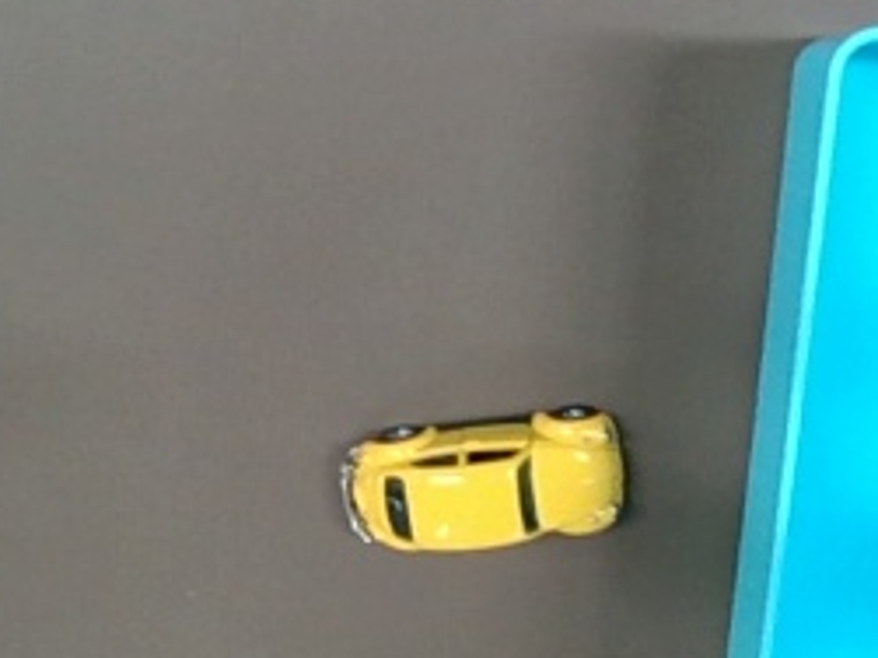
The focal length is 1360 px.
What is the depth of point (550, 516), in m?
0.509
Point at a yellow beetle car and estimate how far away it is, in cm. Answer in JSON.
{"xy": [487, 481], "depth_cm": 50.2}
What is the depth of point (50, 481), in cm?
54.6
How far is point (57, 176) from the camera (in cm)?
51.6
